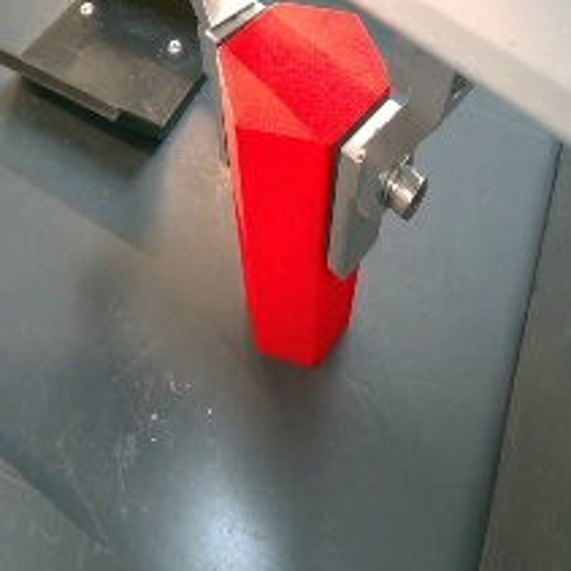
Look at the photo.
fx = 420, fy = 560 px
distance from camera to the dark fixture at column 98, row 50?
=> Close to 27.3 centimetres.
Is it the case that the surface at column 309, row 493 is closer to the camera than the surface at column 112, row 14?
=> yes
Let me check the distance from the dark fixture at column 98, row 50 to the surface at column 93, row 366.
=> About 17.2 centimetres, straight-line.
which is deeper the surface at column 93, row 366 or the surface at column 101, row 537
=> I think the surface at column 93, row 366.
